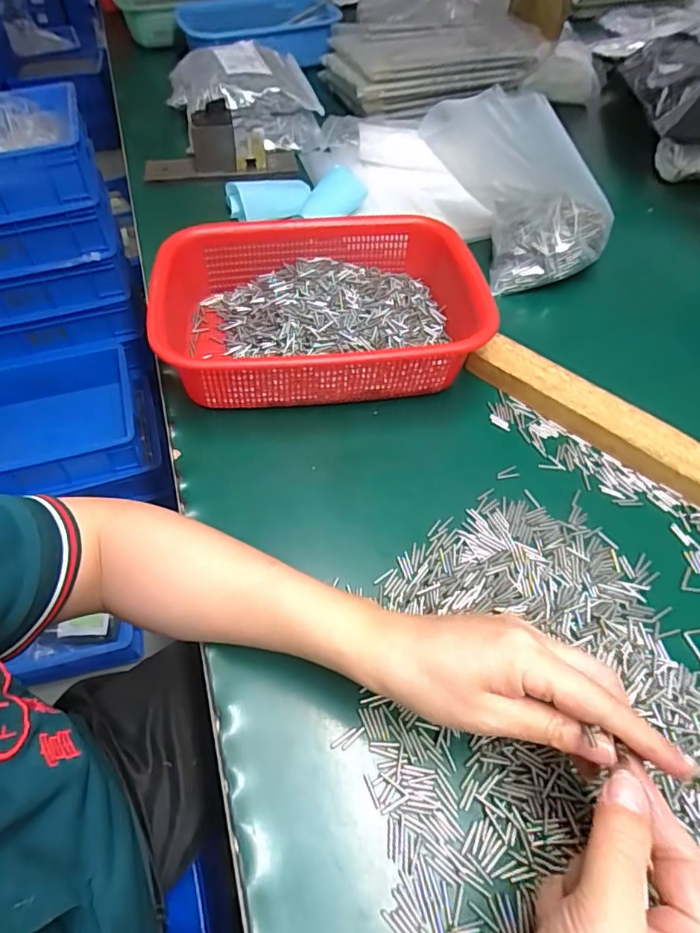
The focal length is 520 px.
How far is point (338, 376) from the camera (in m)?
0.448
